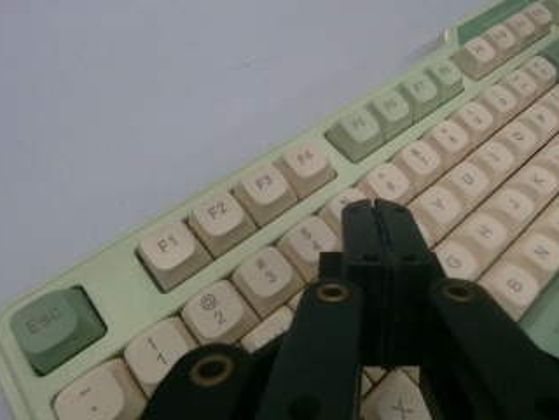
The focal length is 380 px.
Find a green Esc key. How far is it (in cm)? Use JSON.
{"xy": [58, 326], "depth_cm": 10.6}
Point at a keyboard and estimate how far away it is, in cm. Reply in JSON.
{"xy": [526, 137], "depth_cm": 16.8}
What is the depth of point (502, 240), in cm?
13.9
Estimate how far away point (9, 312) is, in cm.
11.4
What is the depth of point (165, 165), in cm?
18.8
